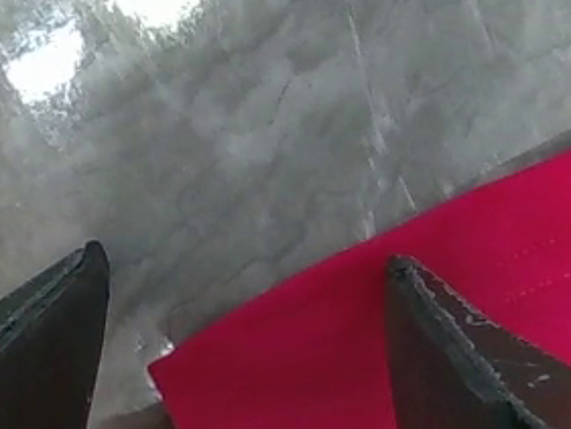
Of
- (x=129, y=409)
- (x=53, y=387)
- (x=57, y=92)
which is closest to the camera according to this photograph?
(x=53, y=387)

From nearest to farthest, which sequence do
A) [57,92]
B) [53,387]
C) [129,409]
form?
[53,387] < [57,92] < [129,409]

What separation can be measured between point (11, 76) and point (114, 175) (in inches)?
1.01

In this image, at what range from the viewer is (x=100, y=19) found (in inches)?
5.46

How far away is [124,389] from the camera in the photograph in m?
0.161

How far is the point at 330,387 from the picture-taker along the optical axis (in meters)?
0.159

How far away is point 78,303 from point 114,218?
26 mm

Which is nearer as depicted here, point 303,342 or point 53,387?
point 53,387

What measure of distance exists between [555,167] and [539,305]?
0.028 metres

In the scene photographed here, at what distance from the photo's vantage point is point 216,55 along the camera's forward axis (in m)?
0.141

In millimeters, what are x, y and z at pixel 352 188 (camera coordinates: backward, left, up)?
(-150, -13, 5)

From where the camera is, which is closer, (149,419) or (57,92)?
(57,92)

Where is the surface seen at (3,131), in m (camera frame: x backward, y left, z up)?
(-0.144, 0.052, 0.015)

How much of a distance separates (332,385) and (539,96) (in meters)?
0.068

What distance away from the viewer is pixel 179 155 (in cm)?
14.7

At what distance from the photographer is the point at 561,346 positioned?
15.8 cm

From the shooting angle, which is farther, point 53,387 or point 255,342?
point 255,342

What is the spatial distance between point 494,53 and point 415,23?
0.016 m

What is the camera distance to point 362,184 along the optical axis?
149 mm

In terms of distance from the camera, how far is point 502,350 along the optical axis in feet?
0.318

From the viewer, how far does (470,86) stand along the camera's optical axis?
14.4 centimetres

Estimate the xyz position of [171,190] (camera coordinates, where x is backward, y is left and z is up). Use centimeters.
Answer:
(-14.9, 2.1, 0.5)
